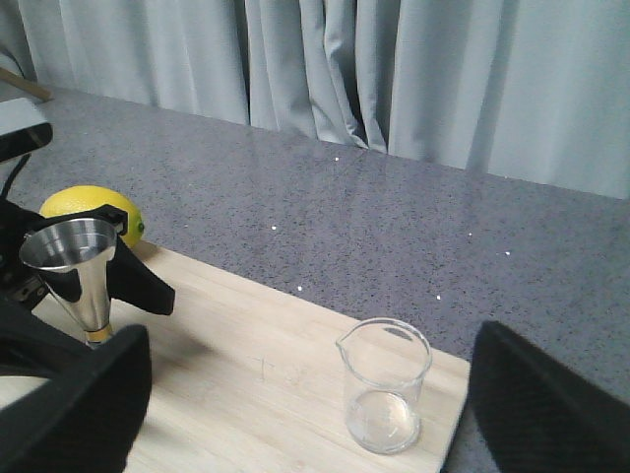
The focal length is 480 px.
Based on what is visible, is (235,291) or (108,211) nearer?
(108,211)

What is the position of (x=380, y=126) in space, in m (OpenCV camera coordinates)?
(0.083, -0.135, 0.653)

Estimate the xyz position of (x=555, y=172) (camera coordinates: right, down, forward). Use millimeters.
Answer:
(281, -63, 576)

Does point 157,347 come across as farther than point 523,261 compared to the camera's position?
No

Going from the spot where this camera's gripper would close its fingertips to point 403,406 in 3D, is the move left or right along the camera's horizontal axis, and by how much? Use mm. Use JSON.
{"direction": "right", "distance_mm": 47}

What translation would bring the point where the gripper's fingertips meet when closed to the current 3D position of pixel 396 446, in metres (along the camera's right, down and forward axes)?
(0.044, 0.095, 0.162)

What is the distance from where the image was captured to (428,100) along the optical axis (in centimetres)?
61.0

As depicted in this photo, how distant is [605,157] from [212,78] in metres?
0.547

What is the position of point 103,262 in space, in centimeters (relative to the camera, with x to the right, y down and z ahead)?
(-11.7, 2.0, 26.3)

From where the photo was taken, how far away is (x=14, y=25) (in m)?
0.918

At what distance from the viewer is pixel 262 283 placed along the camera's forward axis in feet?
1.419

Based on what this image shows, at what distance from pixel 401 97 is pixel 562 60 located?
181 mm

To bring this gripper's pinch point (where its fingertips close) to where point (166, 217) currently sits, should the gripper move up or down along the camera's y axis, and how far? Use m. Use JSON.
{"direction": "up", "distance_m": 0.042}

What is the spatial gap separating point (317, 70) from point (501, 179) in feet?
0.908

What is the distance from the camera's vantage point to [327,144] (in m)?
0.693

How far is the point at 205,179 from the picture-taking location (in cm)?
60.5

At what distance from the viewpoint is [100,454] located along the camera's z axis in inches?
3.51

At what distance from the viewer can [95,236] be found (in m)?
0.272

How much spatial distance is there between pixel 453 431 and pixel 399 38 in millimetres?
449

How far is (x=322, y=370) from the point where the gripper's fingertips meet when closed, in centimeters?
21.9

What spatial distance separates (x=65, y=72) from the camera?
899 mm

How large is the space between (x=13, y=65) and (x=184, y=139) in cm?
50.3

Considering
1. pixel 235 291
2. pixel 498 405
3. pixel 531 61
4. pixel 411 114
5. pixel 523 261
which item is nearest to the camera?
pixel 498 405

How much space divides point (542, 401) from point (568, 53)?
1.740ft

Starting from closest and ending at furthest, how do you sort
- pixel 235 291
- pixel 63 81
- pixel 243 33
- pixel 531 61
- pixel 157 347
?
pixel 157 347 < pixel 235 291 < pixel 531 61 < pixel 243 33 < pixel 63 81

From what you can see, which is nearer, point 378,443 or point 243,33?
point 378,443

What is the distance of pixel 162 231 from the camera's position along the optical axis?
1.659 feet
